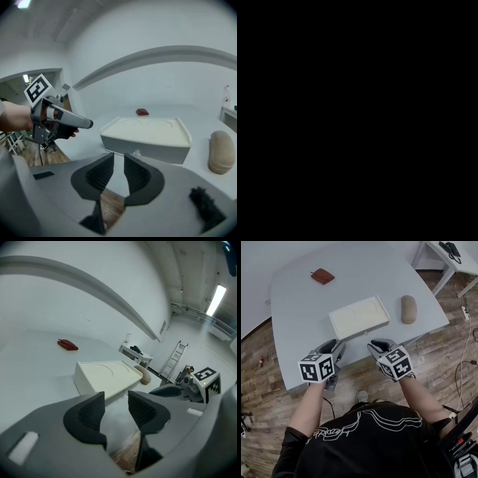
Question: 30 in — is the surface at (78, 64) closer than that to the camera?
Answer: no

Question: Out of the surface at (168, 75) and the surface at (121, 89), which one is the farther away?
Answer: surface at (121, 89)

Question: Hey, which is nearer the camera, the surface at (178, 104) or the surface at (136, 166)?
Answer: surface at (136, 166)

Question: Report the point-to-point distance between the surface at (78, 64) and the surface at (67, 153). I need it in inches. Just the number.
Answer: 76

